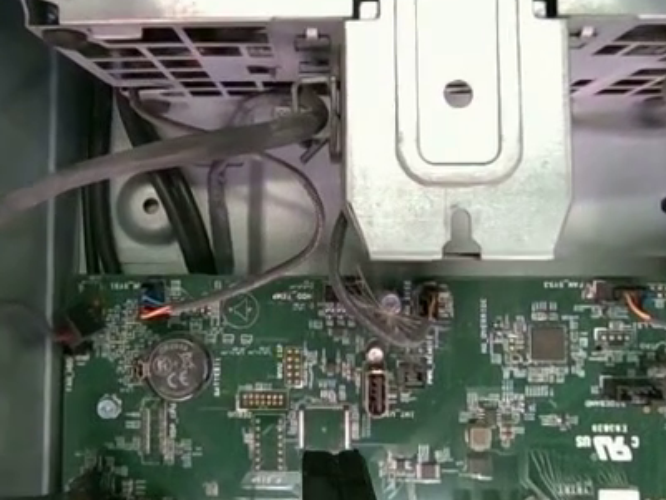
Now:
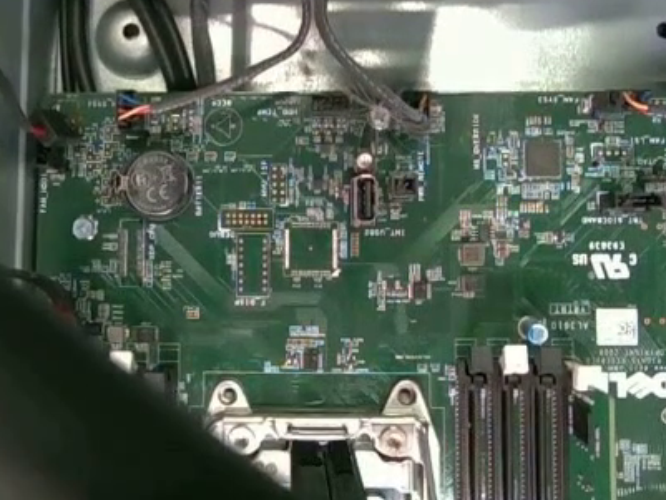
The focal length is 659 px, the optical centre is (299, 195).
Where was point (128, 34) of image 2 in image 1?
[148, 207]
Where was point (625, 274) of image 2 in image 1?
[627, 456]
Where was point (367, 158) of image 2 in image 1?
[378, 353]
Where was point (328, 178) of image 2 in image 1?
[340, 361]
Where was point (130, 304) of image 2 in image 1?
[152, 480]
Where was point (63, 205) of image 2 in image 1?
[88, 385]
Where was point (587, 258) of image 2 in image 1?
[590, 440]
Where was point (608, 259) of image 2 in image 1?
[611, 442]
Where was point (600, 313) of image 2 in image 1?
[602, 494]
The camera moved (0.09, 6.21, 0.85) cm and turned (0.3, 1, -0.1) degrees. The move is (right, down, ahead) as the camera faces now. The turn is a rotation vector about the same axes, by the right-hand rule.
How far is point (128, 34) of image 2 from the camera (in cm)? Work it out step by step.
Same point in image 1: (148, 207)
Lens distortion: small
With the camera's turn undone = (148, 207) rotated by (-0.3, -1, 0.1) degrees = (136, 210)
Parallax in y = 210 − 34 = 176 px
Pixels from centre = 210 − 195 = 15 px
Depth = (focal length × move down − pixels from centre × move ahead) ÷ parallax = (659 × 6.21 − 15 × 0.85) ÷ 176 = (4092.39 − 12.75) ÷ 176 = 4079.64 ÷ 176 = 23.2 cm
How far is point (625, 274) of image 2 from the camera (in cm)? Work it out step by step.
Same point in image 1: (627, 456)
Lens distortion: small
With the camera's turn undone = (627, 456) rotated by (-0.3, -1, 0.1) degrees = (613, 458)
Parallax in y = 458 − 274 = 184 px
Pixels from centre = 458 − 195 = 263 px
Depth = (focal length × move down − pixels from centre × move ahead) ÷ parallax = (659 × 6.21 − 263 × 0.85) ÷ 184 = (4092.39 − 223.55) ÷ 184 = 3868.84 ÷ 184 = 21.0 cm
